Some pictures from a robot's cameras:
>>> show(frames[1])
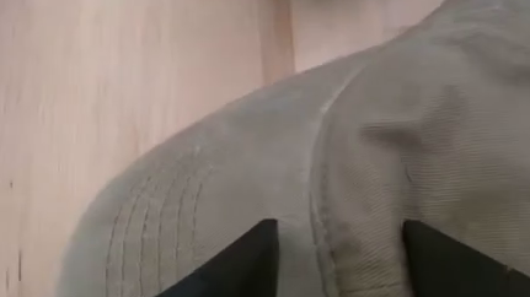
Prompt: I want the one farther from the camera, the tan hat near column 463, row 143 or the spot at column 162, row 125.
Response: the spot at column 162, row 125

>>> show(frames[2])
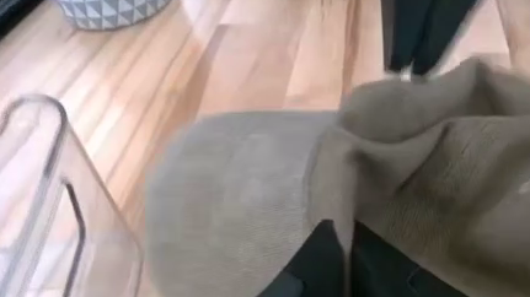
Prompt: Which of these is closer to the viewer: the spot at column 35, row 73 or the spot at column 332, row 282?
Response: the spot at column 332, row 282

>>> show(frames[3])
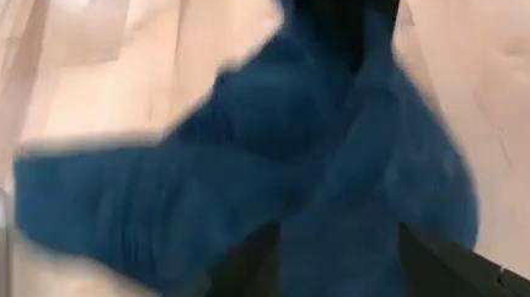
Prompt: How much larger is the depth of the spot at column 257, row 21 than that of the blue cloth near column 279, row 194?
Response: approx. 13.1 cm

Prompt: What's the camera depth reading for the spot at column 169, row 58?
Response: approx. 32.7 cm

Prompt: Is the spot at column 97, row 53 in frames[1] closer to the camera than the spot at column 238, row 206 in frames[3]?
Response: yes

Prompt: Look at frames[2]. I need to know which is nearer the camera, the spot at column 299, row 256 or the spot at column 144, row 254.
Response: the spot at column 299, row 256

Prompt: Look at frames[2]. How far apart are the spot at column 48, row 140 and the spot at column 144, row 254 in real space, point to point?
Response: approx. 15.7 cm

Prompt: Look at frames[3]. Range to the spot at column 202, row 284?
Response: approx. 7.0 cm

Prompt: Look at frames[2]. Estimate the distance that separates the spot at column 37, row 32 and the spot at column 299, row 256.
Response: approx. 50.7 cm

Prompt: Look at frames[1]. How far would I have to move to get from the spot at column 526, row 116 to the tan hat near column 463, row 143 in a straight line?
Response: approx. 2.6 cm

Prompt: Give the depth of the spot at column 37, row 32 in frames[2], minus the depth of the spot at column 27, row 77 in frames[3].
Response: 14.2 cm

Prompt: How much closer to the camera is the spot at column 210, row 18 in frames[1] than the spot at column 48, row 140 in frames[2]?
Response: 17.0 cm

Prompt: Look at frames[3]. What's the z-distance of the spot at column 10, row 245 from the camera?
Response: approx. 26.3 cm

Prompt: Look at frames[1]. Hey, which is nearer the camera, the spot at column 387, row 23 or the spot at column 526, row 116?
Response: the spot at column 526, row 116

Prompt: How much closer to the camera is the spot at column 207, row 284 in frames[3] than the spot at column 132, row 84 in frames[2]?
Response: 31.6 cm

